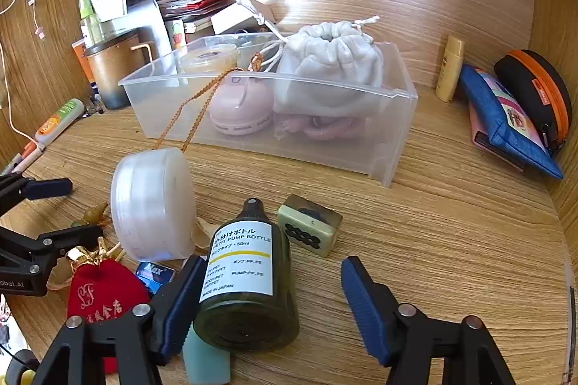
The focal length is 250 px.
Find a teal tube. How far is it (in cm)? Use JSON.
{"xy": [206, 366], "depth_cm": 9.2}
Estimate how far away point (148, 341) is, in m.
0.058
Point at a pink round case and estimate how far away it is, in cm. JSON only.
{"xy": [242, 110], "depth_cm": 17.7}
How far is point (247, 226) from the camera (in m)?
0.107
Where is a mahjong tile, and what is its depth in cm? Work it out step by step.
Pixel: (311, 230)
Endpoints: (277, 212), (336, 237)
Span in the image = √((336 - 277)² + (237 - 212)²) = 64 px
Actual span ≈ 3.5 cm
Depth = focal length × actual span / span in the image = 250 × 3.5 / 64 = 13.7 cm
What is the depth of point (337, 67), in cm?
12.8
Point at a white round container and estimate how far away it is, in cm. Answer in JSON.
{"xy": [152, 198], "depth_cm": 10.4}
